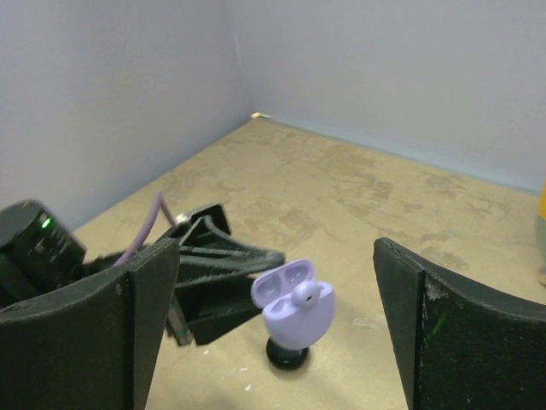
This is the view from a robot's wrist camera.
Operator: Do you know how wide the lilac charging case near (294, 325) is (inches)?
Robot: About 1.9 inches.
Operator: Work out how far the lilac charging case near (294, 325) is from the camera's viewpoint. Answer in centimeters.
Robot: The camera is 19.7 centimeters from the lilac charging case near (294, 325).
